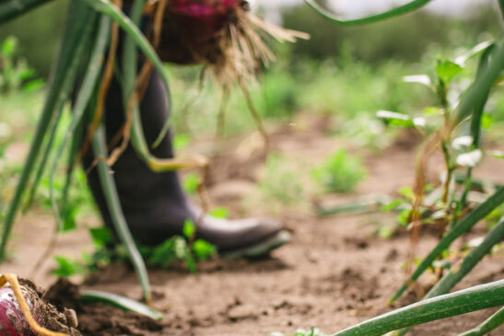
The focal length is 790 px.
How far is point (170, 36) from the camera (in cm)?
104.7
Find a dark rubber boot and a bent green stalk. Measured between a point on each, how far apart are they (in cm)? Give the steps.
Dark rubber boot: at (166, 193), depth ≈ 110.8 cm
Bent green stalk: at (479, 296), depth ≈ 54.0 cm
Gap in the image plane ≈ 22.2 cm
Depth gap = 110.8 - 54.0 = 56.8 cm
Distance = sqrt(gap in the image plane^2 + depth gap^2) = sqrt(22.2^2 + 56.8^2) = 61.0 cm
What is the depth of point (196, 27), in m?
1.014
